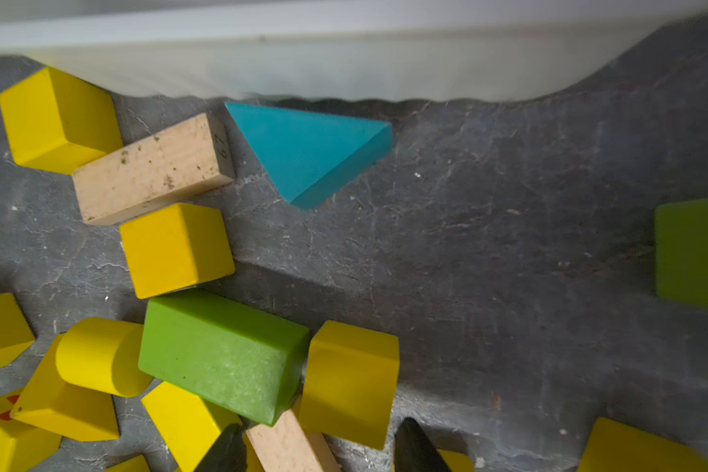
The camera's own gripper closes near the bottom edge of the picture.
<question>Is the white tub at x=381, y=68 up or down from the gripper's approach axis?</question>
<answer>It's up in the gripper's frame.</answer>
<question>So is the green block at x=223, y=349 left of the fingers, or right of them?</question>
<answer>Left.</answer>
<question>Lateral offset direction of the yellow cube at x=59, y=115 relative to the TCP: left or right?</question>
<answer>Left.</answer>
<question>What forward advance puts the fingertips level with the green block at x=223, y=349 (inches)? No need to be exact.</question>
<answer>About 1 inch.</answer>
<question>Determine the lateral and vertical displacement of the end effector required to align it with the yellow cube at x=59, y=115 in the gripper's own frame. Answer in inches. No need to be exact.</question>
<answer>Shift 4 inches left and 3 inches up.</answer>
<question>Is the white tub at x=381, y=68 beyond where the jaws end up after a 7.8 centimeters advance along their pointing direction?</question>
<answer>No.</answer>
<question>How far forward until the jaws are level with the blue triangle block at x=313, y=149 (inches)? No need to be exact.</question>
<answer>About 2 inches.</answer>
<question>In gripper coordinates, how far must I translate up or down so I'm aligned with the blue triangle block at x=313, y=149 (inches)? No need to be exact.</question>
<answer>You'd move 3 inches up.</answer>
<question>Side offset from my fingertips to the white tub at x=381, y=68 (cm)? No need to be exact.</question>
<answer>Right: 2 centimeters.</answer>
